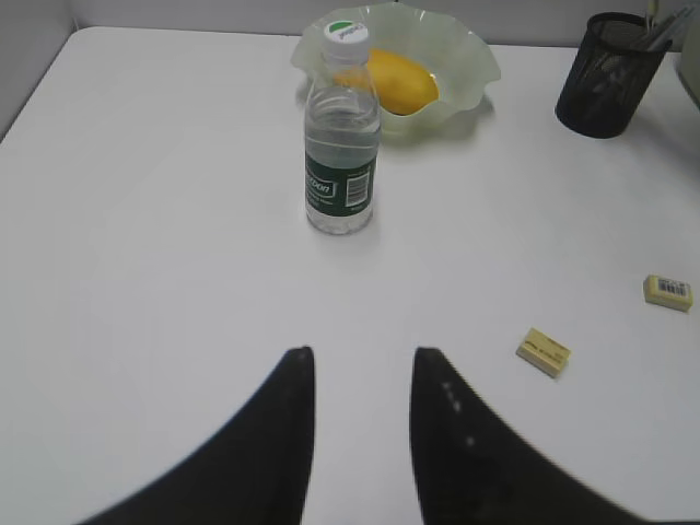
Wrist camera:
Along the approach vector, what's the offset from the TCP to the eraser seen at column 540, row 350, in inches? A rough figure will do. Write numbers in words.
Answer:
Nine inches
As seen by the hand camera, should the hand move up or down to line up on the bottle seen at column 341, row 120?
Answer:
Up
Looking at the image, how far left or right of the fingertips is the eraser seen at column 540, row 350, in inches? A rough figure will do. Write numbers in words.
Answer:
Right by five inches
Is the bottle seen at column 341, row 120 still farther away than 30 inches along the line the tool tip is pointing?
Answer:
No
